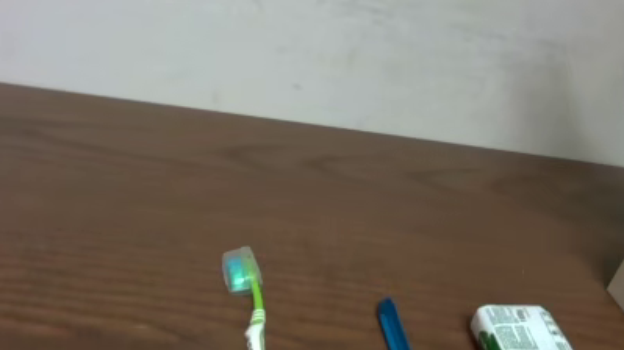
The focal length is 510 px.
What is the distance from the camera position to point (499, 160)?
2.021ft

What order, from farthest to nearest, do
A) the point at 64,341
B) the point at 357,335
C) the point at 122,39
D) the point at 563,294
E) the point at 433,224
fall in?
1. the point at 122,39
2. the point at 433,224
3. the point at 563,294
4. the point at 357,335
5. the point at 64,341

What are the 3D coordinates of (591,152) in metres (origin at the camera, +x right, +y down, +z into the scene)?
(0.376, -0.031, 0.647)

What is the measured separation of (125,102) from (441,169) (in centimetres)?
36.0

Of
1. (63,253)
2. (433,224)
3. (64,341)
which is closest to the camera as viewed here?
(64,341)

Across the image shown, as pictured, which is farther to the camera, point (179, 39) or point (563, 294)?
point (179, 39)

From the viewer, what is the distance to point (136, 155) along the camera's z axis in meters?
0.496

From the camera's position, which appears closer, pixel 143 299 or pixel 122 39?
pixel 143 299

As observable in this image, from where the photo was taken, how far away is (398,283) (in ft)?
1.251

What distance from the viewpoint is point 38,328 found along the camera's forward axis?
11.95 inches

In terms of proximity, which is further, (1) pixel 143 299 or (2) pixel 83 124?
(2) pixel 83 124

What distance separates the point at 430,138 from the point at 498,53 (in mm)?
127

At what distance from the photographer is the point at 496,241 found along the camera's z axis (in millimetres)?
452

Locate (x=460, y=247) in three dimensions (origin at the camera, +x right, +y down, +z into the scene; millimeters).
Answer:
(131, 64, 434)

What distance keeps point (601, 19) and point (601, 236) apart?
254 millimetres

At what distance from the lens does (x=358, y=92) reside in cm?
60.0

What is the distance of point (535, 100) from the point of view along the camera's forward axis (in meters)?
0.607

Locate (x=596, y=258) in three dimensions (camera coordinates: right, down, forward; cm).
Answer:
(27.0, 7.9, 44.9)

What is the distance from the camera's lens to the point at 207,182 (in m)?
0.474

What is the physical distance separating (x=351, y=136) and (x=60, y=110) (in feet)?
1.011

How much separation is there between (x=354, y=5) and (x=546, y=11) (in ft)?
0.709

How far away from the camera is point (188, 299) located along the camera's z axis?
0.340 meters

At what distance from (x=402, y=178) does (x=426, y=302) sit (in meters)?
0.190
